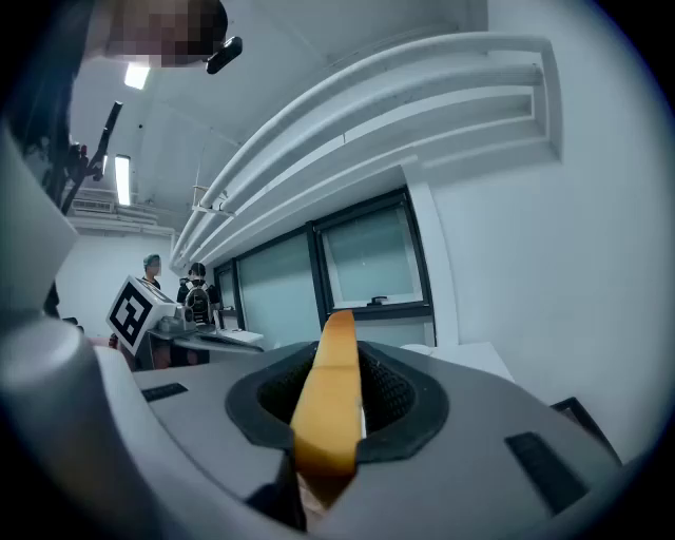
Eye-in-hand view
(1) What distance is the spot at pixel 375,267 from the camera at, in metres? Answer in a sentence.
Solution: The distance from the camera to the spot at pixel 375,267 is 1.222 m.
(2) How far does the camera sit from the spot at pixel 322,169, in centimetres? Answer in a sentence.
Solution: Measured from the camera, the spot at pixel 322,169 is 104.3 cm away.
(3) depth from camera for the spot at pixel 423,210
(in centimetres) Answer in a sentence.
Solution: Seen from the camera, the spot at pixel 423,210 lies at a depth of 73.7 cm.
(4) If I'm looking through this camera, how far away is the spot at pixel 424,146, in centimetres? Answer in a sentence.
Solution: The spot at pixel 424,146 is at a depth of 73.5 cm.
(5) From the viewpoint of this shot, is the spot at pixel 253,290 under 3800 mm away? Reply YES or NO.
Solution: YES
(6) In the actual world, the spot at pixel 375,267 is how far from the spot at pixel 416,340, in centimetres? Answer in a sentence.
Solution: The Euclidean distance from the spot at pixel 375,267 to the spot at pixel 416,340 measures 64.2 cm.
